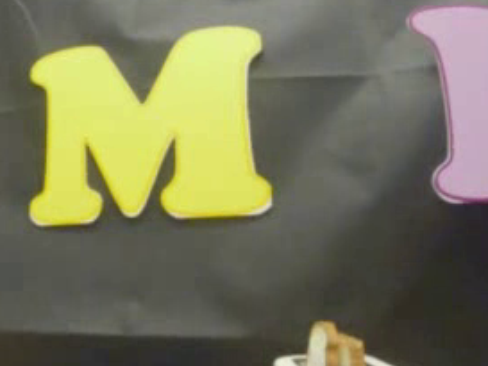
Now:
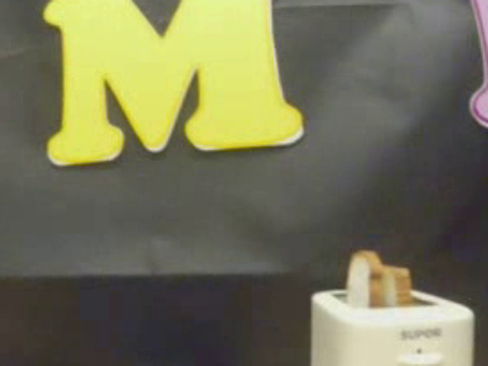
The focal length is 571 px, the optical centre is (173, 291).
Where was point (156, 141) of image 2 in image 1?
[133, 207]
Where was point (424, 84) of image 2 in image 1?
[389, 158]
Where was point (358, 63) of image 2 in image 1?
[327, 135]
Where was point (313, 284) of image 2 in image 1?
[276, 349]
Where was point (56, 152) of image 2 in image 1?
[37, 213]
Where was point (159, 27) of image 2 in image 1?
[140, 93]
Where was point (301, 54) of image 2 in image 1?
[273, 125]
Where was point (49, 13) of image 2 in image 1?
[35, 73]
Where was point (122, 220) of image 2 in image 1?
[98, 281]
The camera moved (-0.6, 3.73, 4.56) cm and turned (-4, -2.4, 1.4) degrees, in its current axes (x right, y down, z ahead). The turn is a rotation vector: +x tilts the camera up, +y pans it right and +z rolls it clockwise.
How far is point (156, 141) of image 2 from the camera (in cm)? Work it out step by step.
Same point in image 1: (133, 207)
Lens distortion: too large to triangulate
Estimated depth ≈ 73.9 cm
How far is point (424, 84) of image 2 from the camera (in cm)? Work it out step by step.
Same point in image 1: (389, 158)
Lens distortion: too large to triangulate
Estimated depth ≈ 59.9 cm
